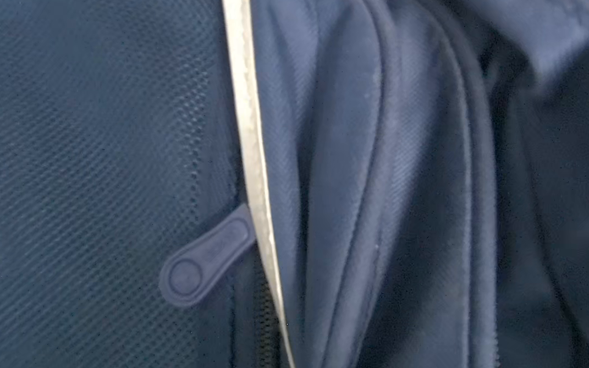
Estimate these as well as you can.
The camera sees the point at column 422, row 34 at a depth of 8.2 centimetres.
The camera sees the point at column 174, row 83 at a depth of 10.6 centimetres.
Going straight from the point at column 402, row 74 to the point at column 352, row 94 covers 1.2 centimetres.
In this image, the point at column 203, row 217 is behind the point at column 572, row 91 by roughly 4.0 centimetres.
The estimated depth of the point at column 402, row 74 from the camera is 8.1 centimetres.
